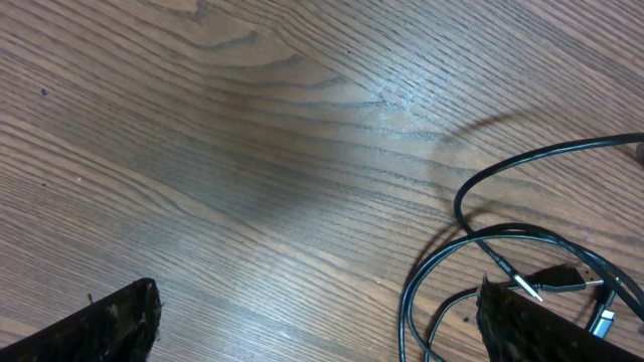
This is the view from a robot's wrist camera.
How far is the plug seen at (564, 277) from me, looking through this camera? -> 25.8 centimeters
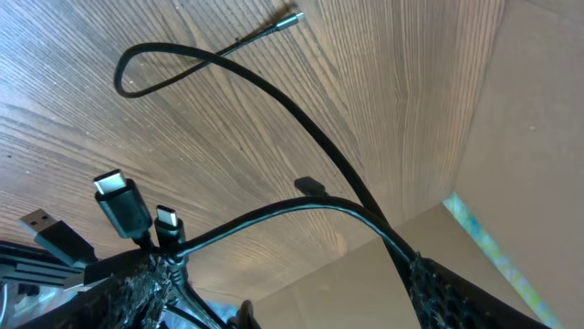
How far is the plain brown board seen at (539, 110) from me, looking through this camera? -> 46.2 centimeters
